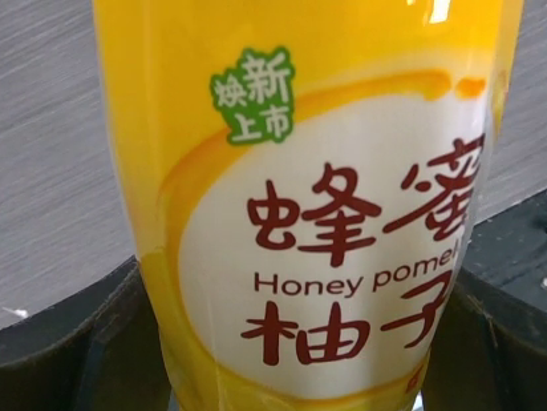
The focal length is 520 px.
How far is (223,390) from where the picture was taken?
9.2cm

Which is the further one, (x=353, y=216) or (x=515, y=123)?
(x=515, y=123)

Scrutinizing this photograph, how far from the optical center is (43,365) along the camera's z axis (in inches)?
2.77

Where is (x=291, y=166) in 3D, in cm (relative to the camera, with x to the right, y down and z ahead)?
(0.2, -0.5, 6.4)

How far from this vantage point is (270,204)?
0.067 m

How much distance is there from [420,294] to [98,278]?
0.366 metres

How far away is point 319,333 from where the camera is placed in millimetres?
79

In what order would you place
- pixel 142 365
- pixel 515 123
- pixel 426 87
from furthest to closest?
pixel 515 123, pixel 142 365, pixel 426 87

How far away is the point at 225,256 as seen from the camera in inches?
2.85

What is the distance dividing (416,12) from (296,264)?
35 mm

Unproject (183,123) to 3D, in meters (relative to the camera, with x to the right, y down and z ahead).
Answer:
(-0.011, -0.010, 0.063)

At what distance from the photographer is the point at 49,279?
40.5cm

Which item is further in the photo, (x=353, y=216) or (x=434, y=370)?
(x=434, y=370)

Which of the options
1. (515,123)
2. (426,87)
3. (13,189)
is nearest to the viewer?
(426,87)

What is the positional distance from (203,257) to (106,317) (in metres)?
0.031

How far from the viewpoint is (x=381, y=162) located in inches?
2.50

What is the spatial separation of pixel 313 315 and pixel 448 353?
0.044m

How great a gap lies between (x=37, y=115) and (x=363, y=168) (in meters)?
0.374

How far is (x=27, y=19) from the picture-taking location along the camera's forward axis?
37.4cm

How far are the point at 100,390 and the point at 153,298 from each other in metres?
0.017

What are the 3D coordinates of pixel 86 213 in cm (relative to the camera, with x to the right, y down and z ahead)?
(-13.9, 0.6, 40.0)

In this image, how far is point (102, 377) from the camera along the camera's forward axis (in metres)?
0.089
